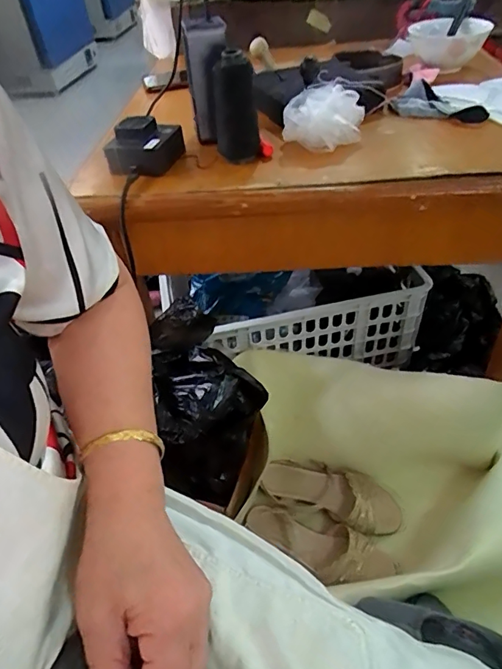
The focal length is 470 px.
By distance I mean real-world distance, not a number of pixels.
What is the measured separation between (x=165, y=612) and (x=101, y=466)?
0.329 feet

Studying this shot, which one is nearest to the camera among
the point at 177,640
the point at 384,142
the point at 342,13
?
the point at 177,640

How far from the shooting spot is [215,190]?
0.516 m

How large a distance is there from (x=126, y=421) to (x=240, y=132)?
373 millimetres

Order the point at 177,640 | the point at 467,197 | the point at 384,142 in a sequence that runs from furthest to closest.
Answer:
the point at 384,142 → the point at 467,197 → the point at 177,640

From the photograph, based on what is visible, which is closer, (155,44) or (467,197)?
(467,197)

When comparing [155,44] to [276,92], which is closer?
[276,92]

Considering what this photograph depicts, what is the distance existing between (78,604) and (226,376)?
0.349 meters

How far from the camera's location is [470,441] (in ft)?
2.518

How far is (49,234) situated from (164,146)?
293 millimetres

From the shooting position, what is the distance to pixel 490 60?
78.2 cm

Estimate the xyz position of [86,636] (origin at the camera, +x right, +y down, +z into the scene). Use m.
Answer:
(-0.093, 0.170, 0.263)

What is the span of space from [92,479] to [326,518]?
0.581 meters

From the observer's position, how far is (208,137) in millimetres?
592

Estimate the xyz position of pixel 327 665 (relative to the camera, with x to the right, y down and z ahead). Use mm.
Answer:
(49, 212, 299)

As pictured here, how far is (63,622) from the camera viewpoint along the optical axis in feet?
0.959

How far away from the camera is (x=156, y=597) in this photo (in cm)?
25.9

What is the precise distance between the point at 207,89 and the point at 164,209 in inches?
6.65

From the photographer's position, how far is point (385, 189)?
49.7cm

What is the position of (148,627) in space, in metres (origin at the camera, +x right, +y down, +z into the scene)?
(-0.055, 0.158, 0.251)

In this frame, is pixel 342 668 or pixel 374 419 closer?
pixel 342 668

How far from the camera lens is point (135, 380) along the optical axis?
0.357 meters

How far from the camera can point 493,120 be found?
0.589 metres
